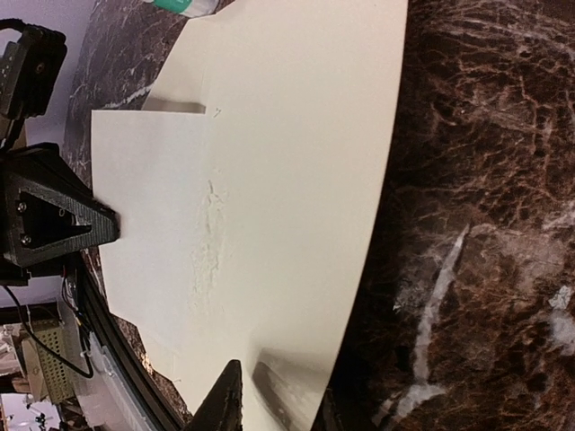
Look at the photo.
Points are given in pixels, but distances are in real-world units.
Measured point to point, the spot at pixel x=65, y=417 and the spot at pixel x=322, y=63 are 3830 millimeters apart.
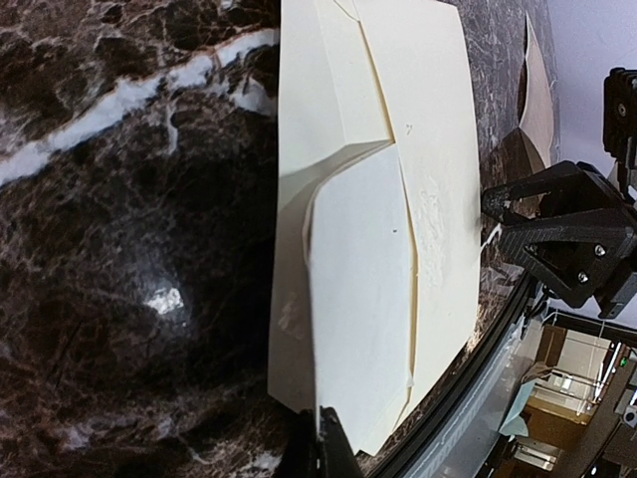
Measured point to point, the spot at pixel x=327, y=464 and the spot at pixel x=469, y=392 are 278 millimeters apart.
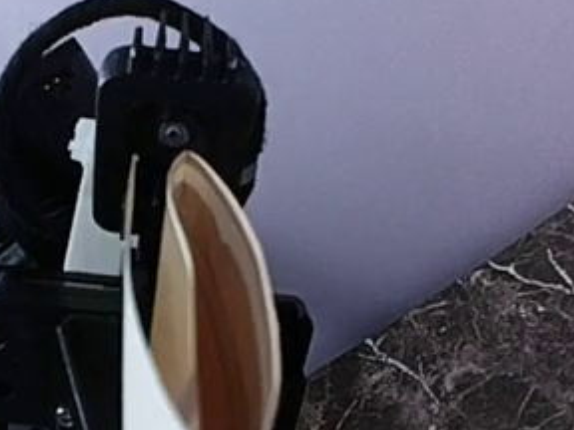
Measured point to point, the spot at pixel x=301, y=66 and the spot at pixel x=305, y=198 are 139 millimeters apart.
